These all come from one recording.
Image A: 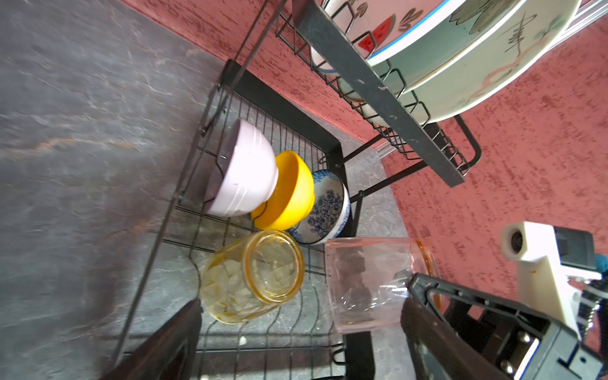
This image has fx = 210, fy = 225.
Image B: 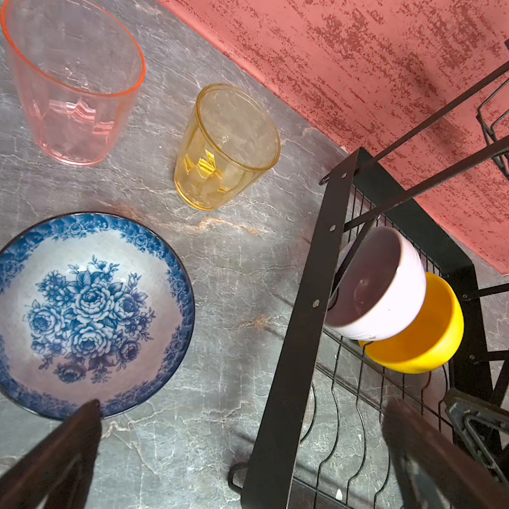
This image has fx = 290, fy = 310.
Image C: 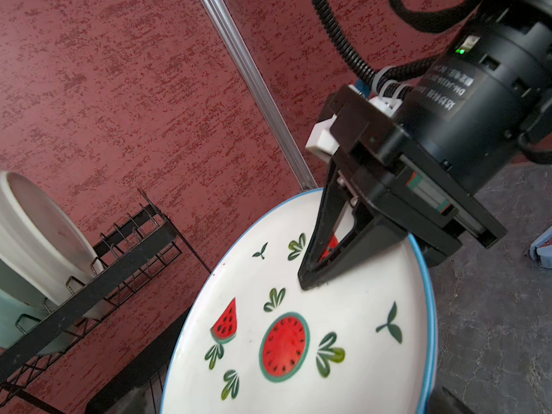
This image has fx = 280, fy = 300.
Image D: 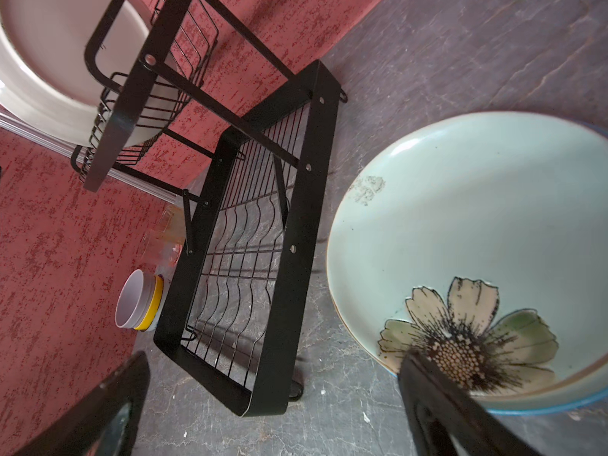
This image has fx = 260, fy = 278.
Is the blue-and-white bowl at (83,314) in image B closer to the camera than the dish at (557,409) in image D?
no
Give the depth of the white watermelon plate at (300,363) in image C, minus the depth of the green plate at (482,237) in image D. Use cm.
-2.9 cm
